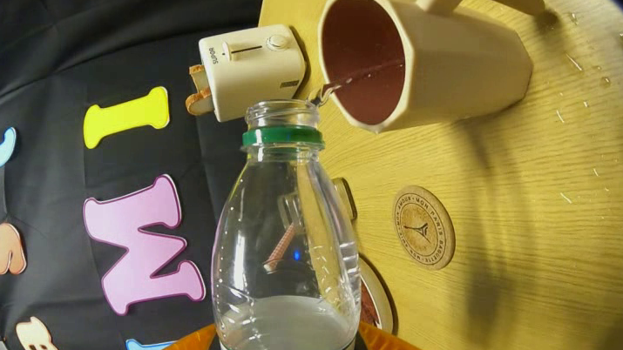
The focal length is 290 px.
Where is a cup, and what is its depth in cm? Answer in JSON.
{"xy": [429, 63], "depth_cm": 8.2}
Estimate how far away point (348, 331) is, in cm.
10.2
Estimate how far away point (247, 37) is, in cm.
35.0
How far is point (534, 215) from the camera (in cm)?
14.5
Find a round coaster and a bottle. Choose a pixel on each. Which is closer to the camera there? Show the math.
Round coaster: pixel (421, 220), depth ≈ 27.8 cm
Bottle: pixel (286, 277), depth ≈ 9.6 cm
Compare the depths: 9.6 < 27.8
Answer: bottle
